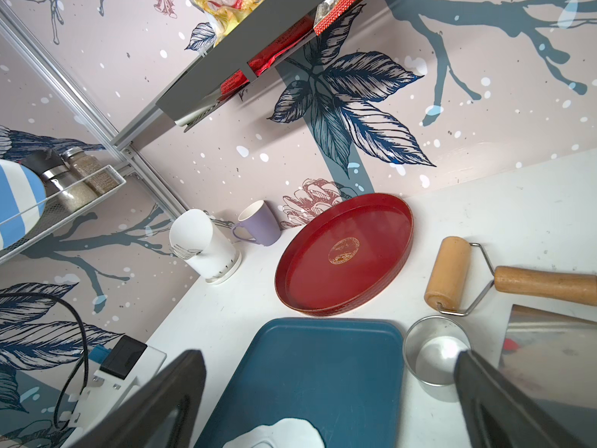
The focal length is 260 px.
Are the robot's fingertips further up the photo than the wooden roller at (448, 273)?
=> No.
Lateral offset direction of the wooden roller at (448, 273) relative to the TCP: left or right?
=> Right.
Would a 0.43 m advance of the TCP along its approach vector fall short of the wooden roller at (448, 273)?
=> No.
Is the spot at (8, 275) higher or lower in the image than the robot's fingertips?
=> Higher.
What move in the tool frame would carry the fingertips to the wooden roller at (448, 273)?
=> 0.148 m to the right / 0.116 m down / 0.198 m forward.
